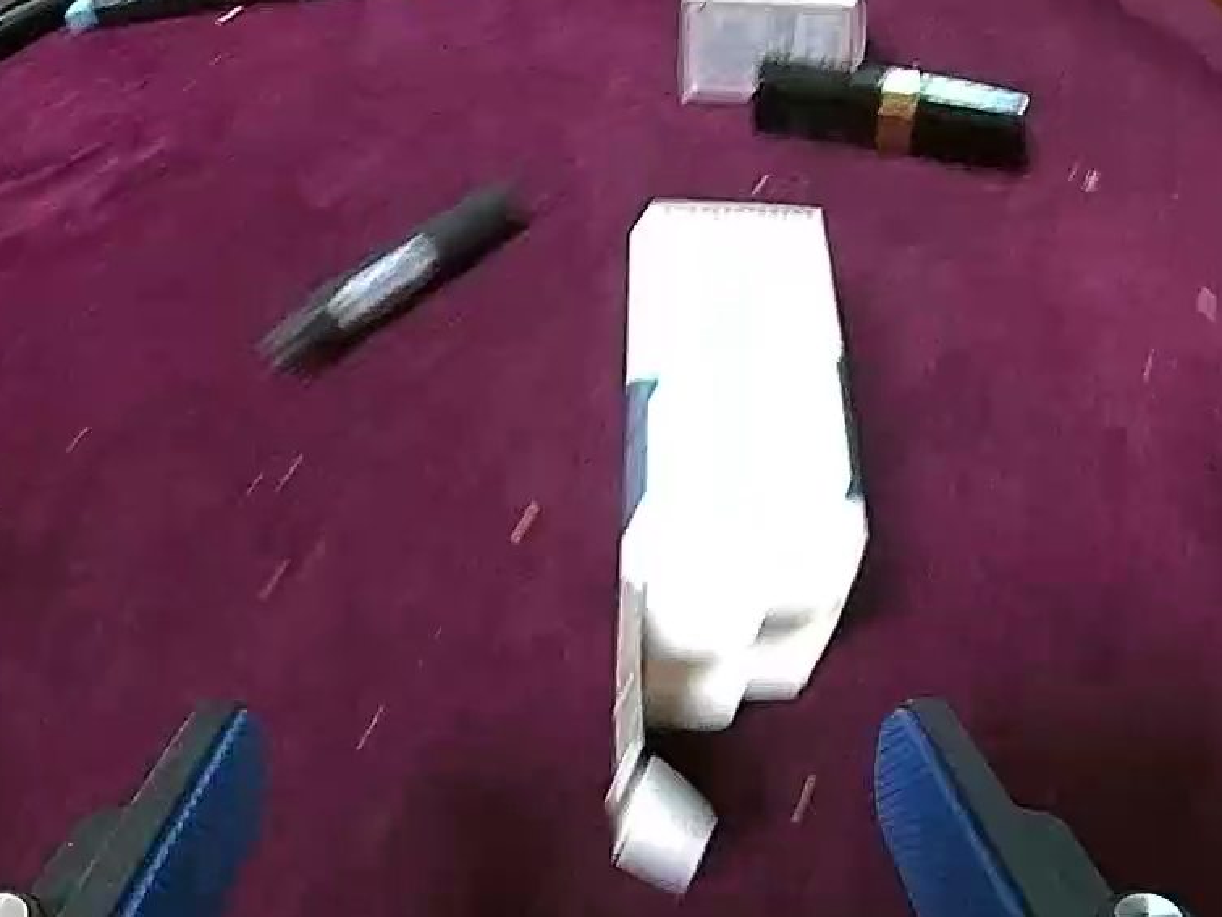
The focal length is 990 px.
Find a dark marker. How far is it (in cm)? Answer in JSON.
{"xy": [395, 282], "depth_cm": 21.7}
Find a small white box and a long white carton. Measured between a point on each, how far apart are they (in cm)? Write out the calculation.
Small white box: pixel (768, 10), depth: about 23.7 cm
Long white carton: pixel (737, 432), depth: about 15.5 cm
Offset in the image plane: about 11.6 cm
Depth offset = 23.7 - 15.5 = 8.2 cm
Straight-line distance = sqrt(offset in the image plane^2 + depth offset^2) = sqrt(11.6^2 + 8.2^2) = 14.2 cm
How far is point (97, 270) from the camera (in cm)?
24.4
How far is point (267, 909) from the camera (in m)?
0.148
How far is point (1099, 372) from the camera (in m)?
0.199
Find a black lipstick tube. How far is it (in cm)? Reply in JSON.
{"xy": [889, 114], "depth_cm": 23.7}
